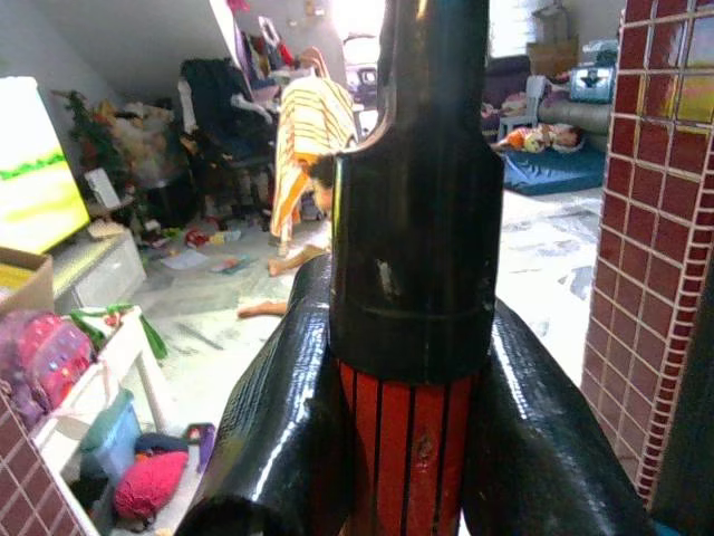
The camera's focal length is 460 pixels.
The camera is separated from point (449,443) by 6.2 centimetres.
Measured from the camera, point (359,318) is 5.9 centimetres away.
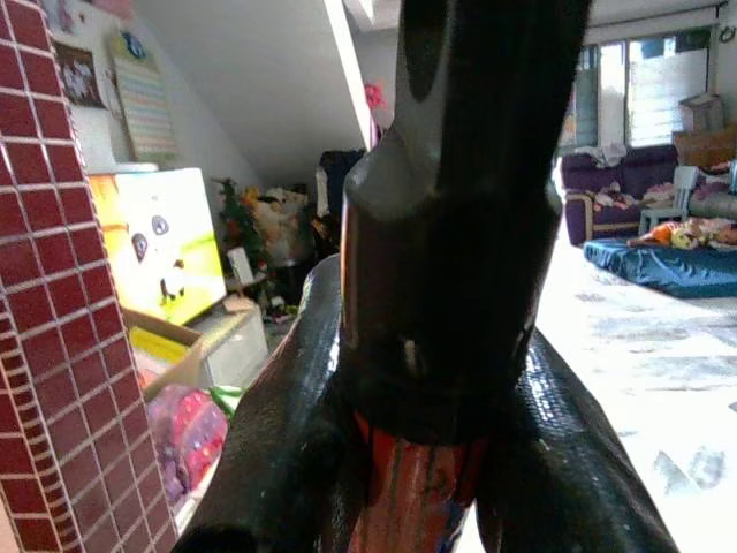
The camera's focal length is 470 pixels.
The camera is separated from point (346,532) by 6.1 centimetres.
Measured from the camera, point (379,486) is 6.6 centimetres away.
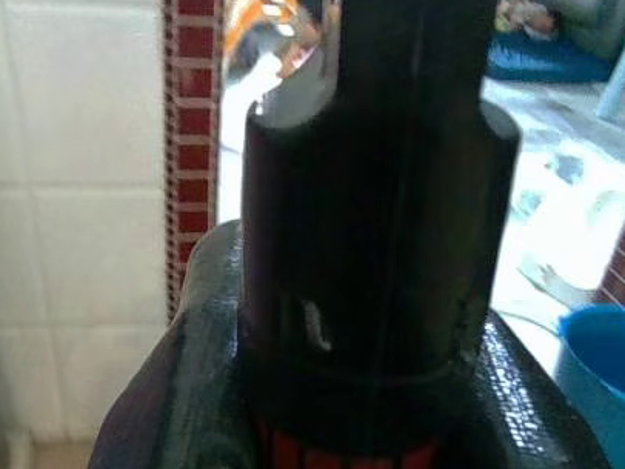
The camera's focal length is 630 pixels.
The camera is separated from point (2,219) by 81.6 centimetres.
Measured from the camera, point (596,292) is 136.2 centimetres away.
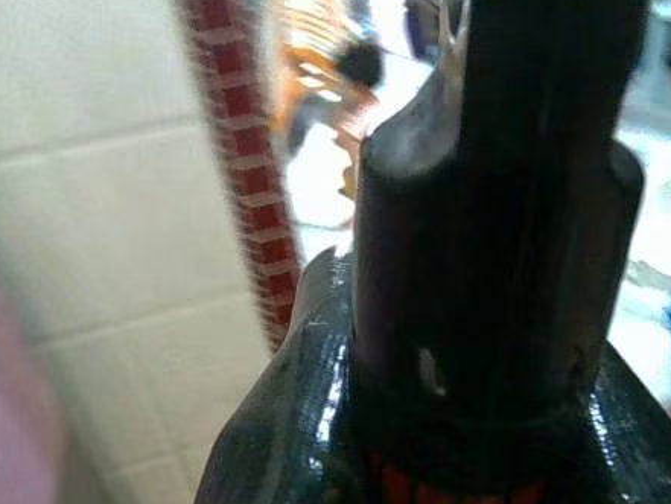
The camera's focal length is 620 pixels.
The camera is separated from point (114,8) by 67.4 centimetres.
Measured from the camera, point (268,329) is 85.0 centimetres away.
